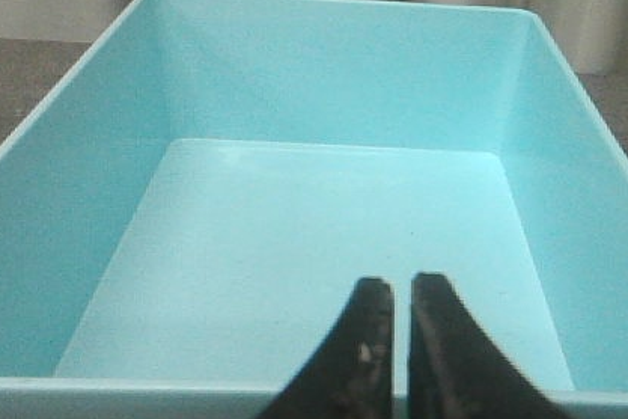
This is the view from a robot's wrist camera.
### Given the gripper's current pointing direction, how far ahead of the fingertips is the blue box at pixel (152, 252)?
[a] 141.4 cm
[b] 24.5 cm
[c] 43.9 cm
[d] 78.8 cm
[b] 24.5 cm

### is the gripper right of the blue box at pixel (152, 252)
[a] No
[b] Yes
[b] Yes

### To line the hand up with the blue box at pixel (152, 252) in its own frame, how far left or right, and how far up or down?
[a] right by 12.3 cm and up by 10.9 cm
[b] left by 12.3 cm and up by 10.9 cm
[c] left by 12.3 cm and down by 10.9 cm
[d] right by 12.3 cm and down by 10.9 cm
[c] left by 12.3 cm and down by 10.9 cm

